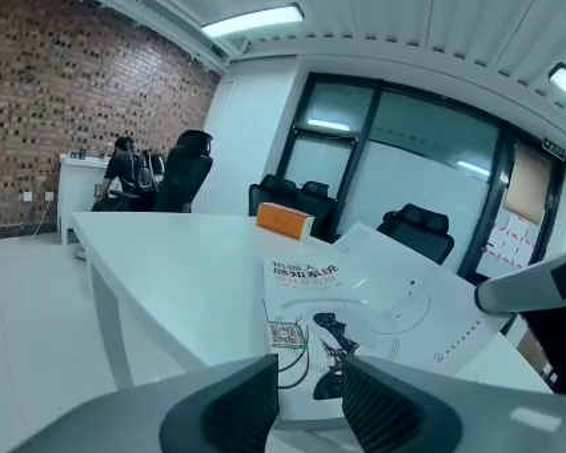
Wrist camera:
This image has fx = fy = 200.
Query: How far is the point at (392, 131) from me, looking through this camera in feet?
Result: 6.8 ft
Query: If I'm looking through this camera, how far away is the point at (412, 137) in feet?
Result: 6.5 ft
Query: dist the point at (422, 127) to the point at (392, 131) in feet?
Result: 1.2 ft
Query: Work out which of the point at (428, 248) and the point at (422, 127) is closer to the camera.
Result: the point at (428, 248)
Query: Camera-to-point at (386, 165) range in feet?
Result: 6.9 ft
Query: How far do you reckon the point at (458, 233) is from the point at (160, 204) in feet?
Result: 9.1 ft
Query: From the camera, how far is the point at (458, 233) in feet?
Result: 5.7 ft
